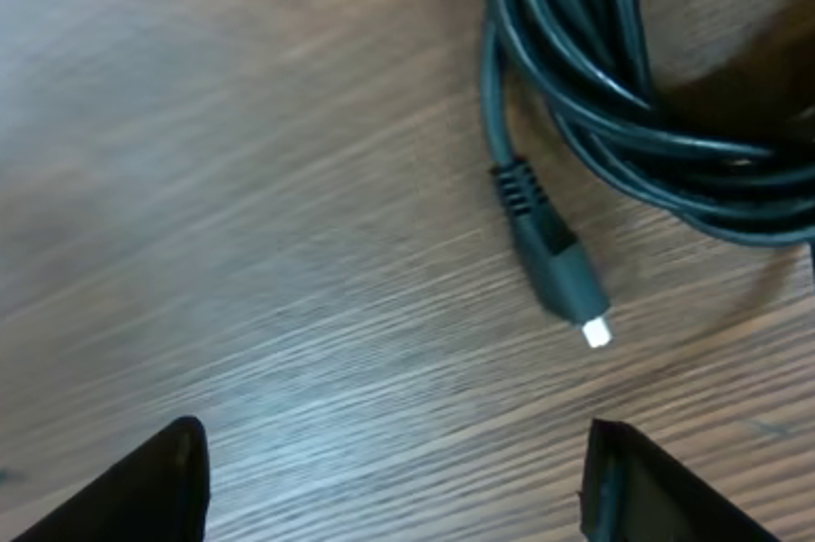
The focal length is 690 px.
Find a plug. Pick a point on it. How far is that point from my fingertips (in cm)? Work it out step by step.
Where the fingertips would meet: at (404, 453), depth ≈ 9.5 cm
Plug: at (551, 253), depth ≈ 16.1 cm
Forward = object depth - fingertip depth = 16.1 - 9.5 = 6.6 cm
Right of the fingertips ≈ 3.4 cm
Down from the fingertips ≈ -2.3 cm
Total distance = √(forward² + right² + down²) = √(6.6² + 3.4² + (-2.3)²) = 7.8 cm
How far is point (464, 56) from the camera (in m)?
0.160
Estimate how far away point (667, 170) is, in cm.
14.7
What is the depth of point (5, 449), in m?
0.229
